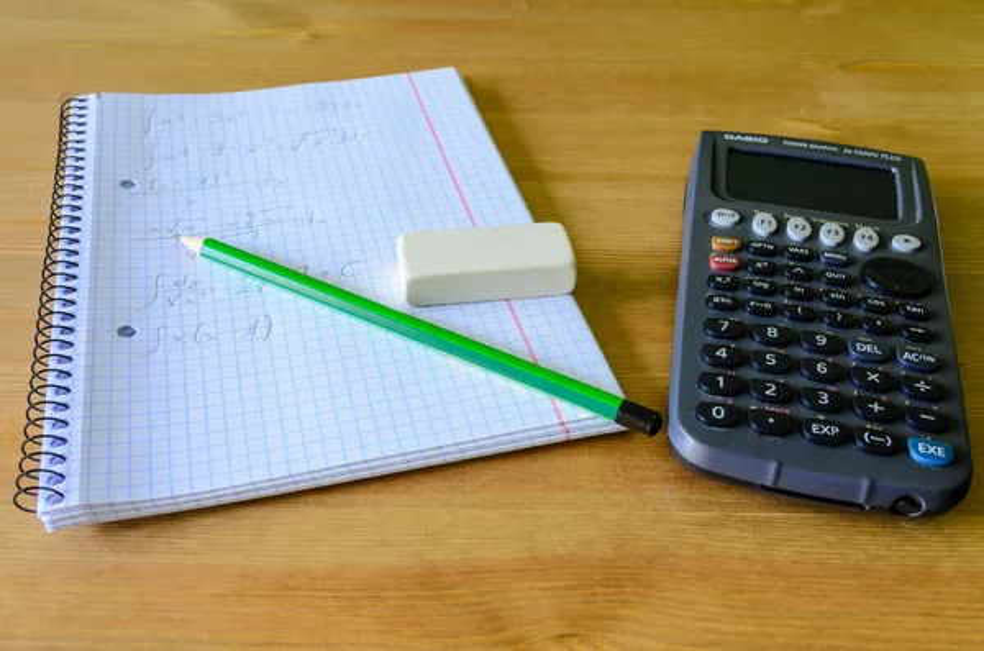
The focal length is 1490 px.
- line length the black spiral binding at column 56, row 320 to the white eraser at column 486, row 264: 13.6 centimeters.
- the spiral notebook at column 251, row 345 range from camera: 46.3 centimeters.
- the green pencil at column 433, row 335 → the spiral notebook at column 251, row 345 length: 5.7 centimeters.
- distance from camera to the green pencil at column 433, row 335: 45.8 centimeters.
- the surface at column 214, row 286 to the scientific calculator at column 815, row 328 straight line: 19.2 centimeters.
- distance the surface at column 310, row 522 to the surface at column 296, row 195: 14.4 centimeters.
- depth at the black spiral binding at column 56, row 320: 46.9 centimeters.
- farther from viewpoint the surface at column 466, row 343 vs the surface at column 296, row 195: The surface at column 296, row 195.
